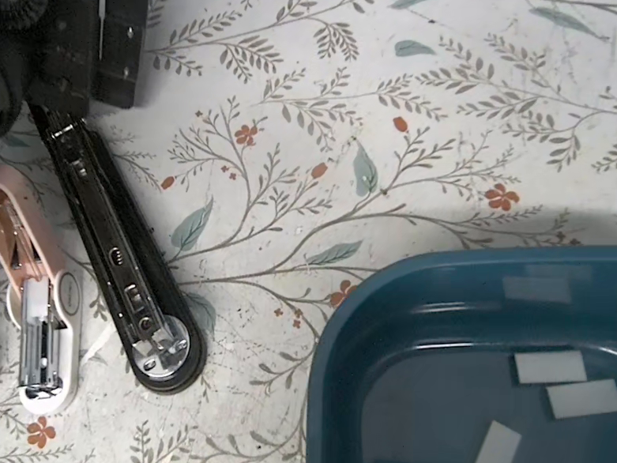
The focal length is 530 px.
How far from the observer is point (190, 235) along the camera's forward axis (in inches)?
11.13

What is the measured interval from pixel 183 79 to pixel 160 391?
0.18 metres

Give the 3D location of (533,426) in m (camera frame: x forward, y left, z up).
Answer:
(0.229, -0.093, -0.077)

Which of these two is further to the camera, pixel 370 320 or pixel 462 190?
pixel 462 190

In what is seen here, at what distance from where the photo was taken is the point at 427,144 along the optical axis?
29.4 cm

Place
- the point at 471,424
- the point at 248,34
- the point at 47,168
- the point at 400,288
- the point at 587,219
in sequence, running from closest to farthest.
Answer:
the point at 400,288 < the point at 471,424 < the point at 587,219 < the point at 47,168 < the point at 248,34

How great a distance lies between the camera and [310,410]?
0.18 meters

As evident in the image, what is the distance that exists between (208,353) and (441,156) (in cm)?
15.4

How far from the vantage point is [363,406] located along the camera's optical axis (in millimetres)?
234

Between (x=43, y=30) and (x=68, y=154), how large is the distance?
0.06 meters

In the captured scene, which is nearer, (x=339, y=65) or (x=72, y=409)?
(x=72, y=409)

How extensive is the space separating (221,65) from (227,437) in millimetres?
203

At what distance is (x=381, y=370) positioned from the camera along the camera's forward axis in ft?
0.79

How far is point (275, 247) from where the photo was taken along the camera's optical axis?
277 mm

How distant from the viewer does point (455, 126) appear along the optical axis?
0.30m

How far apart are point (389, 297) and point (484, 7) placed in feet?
0.67

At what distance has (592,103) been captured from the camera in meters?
0.30

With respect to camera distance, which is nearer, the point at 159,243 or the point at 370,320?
the point at 370,320

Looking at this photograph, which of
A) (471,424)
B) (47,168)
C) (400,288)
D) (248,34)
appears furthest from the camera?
(248,34)

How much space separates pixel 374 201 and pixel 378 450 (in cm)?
11.7

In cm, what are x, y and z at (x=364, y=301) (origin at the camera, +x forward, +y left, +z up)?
(19.3, -1.9, -2.4)

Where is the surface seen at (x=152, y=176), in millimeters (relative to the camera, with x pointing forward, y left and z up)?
(299, 90, 29)

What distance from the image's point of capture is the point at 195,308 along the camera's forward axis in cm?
26.6
